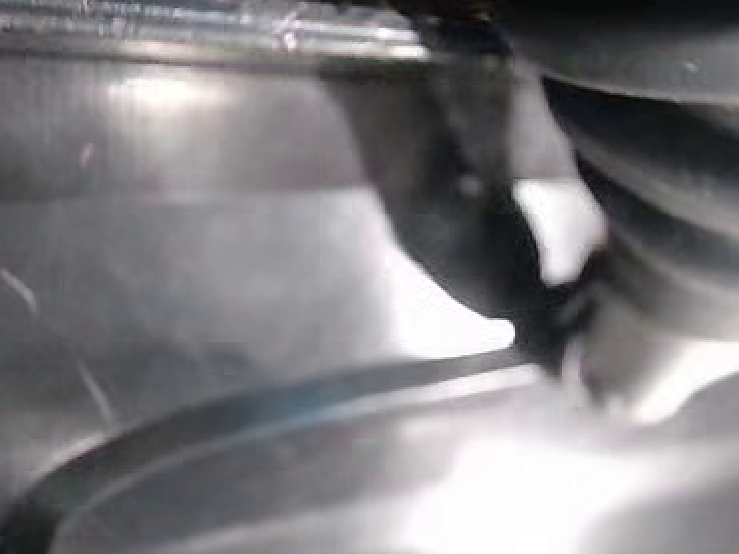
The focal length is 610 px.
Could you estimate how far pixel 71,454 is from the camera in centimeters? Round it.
roughly 6 centimetres
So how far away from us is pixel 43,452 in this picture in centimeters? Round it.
roughly 6 centimetres
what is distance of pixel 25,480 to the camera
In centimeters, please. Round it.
roughly 6 centimetres
